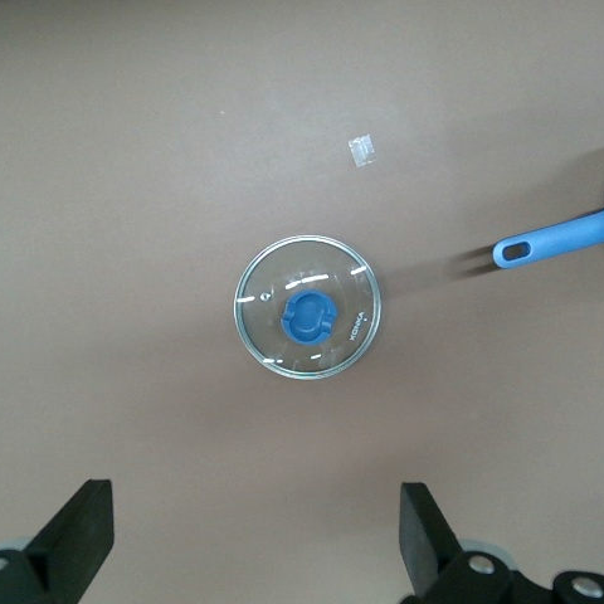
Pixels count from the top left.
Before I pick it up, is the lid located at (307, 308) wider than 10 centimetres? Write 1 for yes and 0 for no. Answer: 1
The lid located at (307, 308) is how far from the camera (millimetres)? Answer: 515 millimetres.
